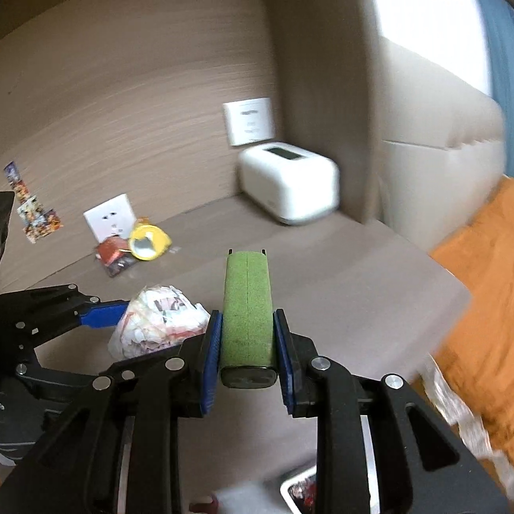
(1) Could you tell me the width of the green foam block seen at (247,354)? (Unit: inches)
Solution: roughly 0.9 in
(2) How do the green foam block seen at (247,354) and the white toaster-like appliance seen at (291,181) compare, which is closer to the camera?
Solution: the green foam block
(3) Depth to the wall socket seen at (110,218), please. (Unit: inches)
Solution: roughly 15.4 in
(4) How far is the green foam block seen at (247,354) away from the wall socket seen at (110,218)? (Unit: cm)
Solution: roughly 40.4 cm
